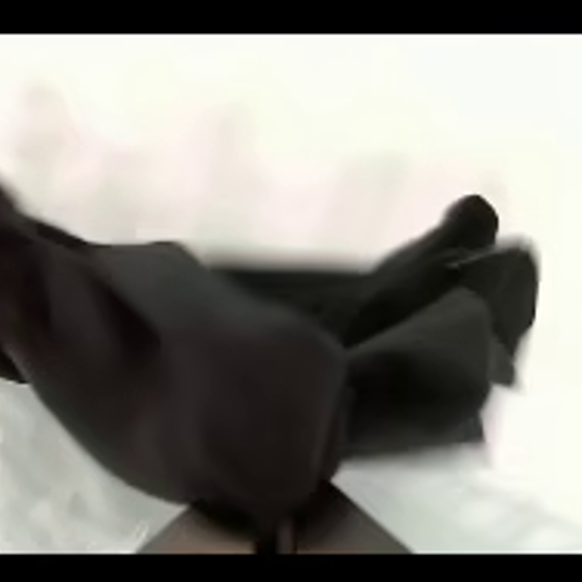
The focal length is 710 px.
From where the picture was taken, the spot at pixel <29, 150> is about 0.519 meters away.
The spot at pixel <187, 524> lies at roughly 0.138 meters from the camera.
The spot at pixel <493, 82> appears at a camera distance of 0.386 meters.
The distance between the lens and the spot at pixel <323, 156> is 0.426 meters.
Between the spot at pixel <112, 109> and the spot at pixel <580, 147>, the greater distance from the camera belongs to the spot at pixel <112, 109>.
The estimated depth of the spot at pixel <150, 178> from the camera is 0.477 meters.
